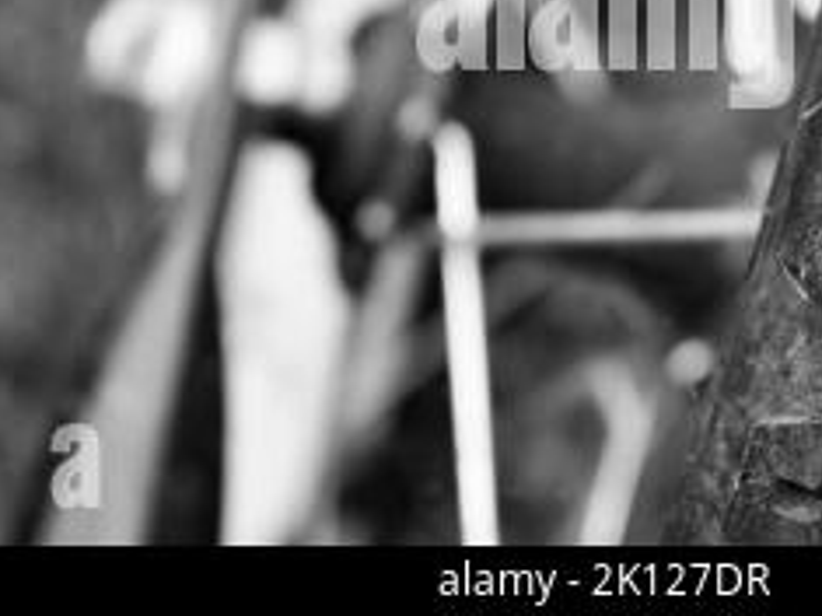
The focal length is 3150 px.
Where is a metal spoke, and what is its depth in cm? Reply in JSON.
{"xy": [466, 334], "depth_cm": 37.3}
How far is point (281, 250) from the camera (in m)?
0.404
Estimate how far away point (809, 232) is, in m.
0.267
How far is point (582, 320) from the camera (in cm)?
47.5
